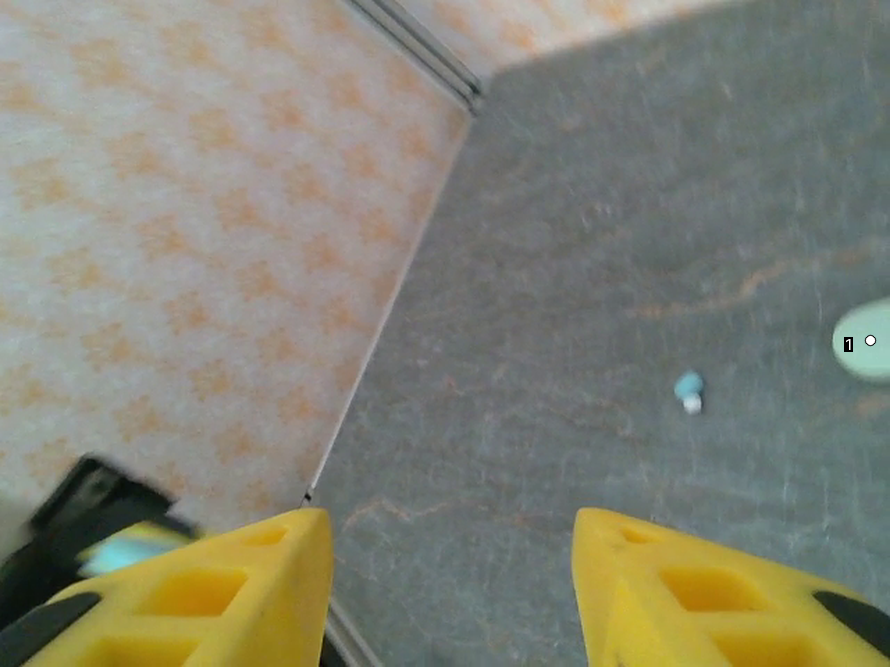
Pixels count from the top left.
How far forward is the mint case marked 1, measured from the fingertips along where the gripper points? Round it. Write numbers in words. twenty centimetres
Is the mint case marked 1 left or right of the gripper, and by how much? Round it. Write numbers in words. twenty-four centimetres right
